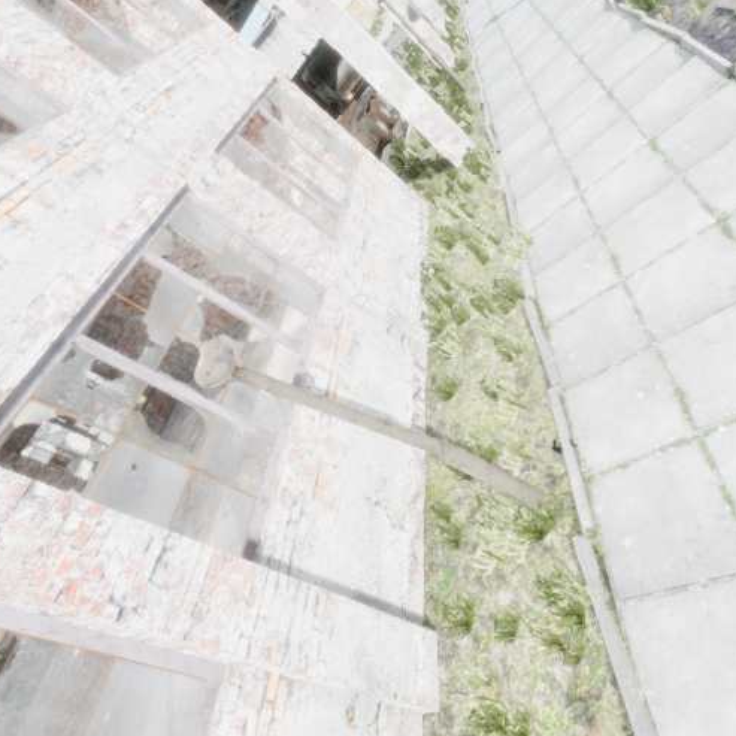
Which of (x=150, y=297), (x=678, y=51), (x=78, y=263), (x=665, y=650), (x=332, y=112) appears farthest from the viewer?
(x=332, y=112)

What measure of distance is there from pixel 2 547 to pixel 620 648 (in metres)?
3.95

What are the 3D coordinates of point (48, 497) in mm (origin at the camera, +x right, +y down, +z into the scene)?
(-2023, 805, 3201)

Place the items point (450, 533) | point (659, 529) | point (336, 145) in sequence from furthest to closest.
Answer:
point (336, 145) → point (450, 533) → point (659, 529)

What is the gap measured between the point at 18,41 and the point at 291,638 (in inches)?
246

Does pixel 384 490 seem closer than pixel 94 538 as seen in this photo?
No

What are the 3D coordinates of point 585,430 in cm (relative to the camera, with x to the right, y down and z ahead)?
(206, 57, 449)

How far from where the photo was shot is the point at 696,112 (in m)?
5.32

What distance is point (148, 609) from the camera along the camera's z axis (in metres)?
3.28

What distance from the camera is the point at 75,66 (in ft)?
16.8

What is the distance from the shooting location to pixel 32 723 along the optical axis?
9.50 metres

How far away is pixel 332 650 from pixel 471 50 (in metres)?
16.5

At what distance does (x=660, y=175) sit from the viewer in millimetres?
5298

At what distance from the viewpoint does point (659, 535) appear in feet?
11.7

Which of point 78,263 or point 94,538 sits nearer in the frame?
point 94,538

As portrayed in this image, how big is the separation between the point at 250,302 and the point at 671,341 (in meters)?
10.8

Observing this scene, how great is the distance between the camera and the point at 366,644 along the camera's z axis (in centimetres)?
420

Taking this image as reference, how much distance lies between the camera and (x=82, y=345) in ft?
13.5

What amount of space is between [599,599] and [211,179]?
5.78 m

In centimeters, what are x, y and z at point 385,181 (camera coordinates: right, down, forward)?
(39, -395, 973)

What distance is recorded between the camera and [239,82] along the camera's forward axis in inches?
304

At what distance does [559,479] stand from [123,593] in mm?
3575

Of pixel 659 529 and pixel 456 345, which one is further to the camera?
pixel 456 345
